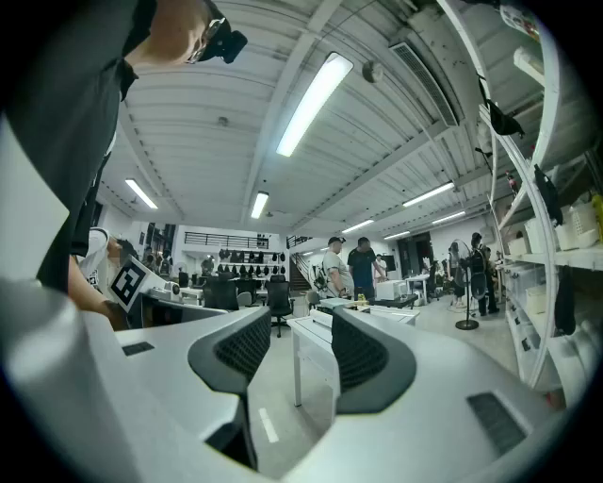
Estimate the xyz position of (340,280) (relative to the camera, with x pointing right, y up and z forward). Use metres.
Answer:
(0.572, -0.577, 1.894)

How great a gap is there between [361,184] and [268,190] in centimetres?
192.4

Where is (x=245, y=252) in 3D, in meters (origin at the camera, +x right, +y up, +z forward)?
(-1.587, -0.379, 3.978)

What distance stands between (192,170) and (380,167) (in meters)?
3.33

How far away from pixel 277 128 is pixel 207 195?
2320mm

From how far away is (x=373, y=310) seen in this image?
99.5 centimetres

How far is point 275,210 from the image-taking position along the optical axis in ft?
13.04

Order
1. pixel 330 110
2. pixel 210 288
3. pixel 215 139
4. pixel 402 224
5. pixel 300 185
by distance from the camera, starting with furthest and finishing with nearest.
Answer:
pixel 402 224 > pixel 300 185 > pixel 210 288 > pixel 215 139 > pixel 330 110

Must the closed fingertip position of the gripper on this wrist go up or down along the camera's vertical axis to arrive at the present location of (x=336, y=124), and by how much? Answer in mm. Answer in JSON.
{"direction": "up", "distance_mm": 1548}

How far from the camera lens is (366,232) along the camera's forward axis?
508.4 centimetres

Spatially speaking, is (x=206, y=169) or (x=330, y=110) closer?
(x=330, y=110)

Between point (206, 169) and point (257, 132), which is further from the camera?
point (206, 169)

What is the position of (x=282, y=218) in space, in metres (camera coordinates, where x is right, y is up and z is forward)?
(-0.566, 0.680, 4.514)

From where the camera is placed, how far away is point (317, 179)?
2.68 m

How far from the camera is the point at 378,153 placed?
1.95 metres

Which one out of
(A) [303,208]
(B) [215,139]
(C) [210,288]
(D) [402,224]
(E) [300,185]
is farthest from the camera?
(D) [402,224]

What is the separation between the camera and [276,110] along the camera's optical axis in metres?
1.15

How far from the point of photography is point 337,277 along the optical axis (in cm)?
187.2

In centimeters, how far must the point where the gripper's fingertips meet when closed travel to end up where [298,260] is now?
533.4

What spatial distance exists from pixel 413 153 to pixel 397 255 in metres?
4.11

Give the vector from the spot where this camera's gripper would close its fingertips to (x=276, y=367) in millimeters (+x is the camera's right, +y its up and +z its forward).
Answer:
(-279, -1529, 1278)

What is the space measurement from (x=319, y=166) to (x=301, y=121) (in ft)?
4.02

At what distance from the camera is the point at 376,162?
7.102 ft

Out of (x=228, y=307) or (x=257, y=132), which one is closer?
(x=257, y=132)

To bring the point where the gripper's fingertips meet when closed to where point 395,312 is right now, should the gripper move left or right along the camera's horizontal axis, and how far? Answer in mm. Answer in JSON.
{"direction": "right", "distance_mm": 714}

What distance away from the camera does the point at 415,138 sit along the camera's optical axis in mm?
1478

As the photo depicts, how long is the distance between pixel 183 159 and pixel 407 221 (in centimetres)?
648.5
